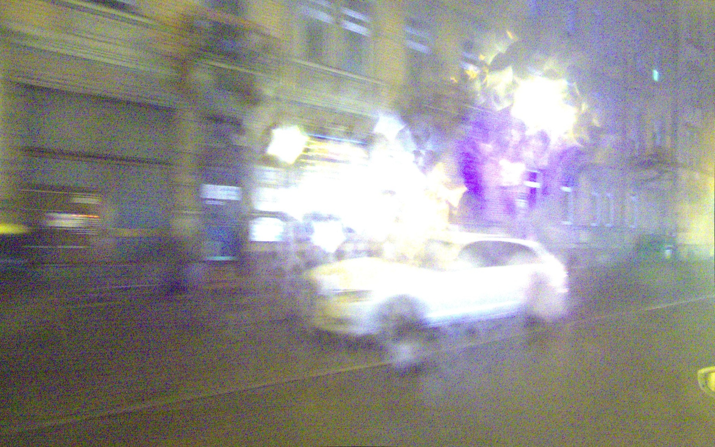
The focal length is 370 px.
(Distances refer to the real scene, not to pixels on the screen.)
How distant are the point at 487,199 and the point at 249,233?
26.8 ft

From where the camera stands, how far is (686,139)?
68.8 ft

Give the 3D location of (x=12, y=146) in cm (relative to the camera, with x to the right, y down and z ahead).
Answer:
(-615, -135, 649)

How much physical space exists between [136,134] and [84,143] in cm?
90

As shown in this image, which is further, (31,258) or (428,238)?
(31,258)

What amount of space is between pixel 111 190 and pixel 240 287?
3136 mm

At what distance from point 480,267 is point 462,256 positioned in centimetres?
62

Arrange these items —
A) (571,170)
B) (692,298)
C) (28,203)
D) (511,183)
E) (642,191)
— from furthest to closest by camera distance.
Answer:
(642,191), (571,170), (511,183), (692,298), (28,203)

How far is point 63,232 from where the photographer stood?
6966 mm

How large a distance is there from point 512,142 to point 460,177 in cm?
259

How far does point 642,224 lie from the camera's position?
61.1 ft

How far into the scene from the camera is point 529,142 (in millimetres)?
13562

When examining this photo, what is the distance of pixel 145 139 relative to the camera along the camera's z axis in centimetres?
760

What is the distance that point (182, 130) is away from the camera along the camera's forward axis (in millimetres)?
7776

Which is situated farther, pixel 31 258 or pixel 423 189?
pixel 423 189

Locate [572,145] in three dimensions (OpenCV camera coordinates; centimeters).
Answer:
(819, -297, 1413)

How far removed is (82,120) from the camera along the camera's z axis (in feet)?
23.2

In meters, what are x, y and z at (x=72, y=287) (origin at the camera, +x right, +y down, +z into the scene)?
(-5.40, 1.10, 6.89)

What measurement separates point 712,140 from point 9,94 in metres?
33.5

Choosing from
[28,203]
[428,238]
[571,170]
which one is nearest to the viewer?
[428,238]

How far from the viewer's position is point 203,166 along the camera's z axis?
27.0 feet

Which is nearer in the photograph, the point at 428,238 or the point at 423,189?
the point at 428,238

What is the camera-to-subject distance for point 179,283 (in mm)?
7362
